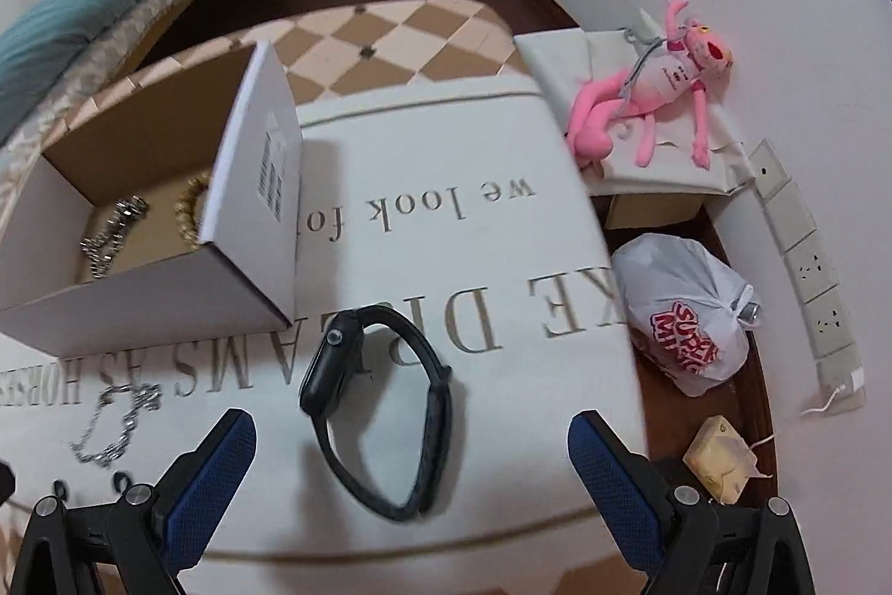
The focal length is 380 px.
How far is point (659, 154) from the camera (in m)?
0.490
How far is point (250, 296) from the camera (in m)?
0.126
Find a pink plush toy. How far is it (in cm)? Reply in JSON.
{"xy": [586, 131], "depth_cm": 42.7}
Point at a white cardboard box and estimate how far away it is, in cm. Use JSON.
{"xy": [223, 115], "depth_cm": 17.1}
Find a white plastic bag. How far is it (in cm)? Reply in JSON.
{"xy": [683, 299], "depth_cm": 44.4}
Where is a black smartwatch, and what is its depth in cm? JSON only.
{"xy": [337, 360], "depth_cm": 12.4}
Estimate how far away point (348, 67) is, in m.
0.228
